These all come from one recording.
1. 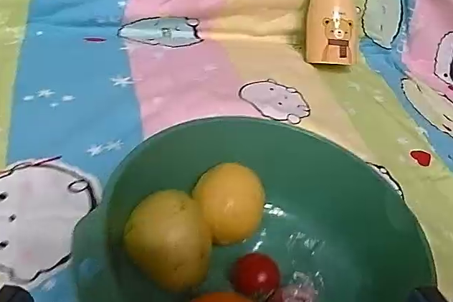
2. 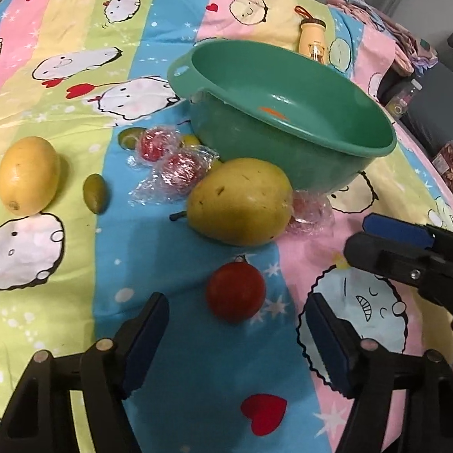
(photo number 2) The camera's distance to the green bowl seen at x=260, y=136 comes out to 14.3cm.
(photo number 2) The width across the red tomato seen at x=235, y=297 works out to 3.3cm.
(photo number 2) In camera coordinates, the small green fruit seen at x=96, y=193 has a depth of 13.9cm.
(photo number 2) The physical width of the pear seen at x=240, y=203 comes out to 6.0cm.
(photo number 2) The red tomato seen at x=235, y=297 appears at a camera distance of 11.8cm.
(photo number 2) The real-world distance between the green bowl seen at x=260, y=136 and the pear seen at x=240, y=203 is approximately 5.1cm.
